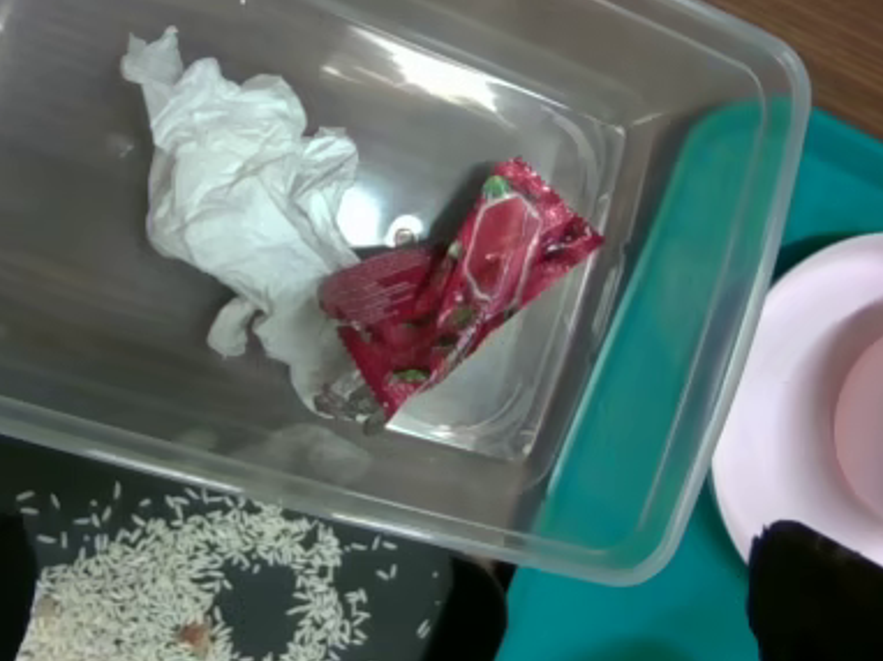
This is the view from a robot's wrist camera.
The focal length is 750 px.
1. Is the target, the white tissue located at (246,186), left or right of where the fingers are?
left
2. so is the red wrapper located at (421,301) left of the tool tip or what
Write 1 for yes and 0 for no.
0
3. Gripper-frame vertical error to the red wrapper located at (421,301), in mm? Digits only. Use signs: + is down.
63
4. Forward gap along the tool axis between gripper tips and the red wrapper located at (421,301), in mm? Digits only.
190
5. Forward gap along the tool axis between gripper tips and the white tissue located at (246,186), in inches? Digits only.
7.1
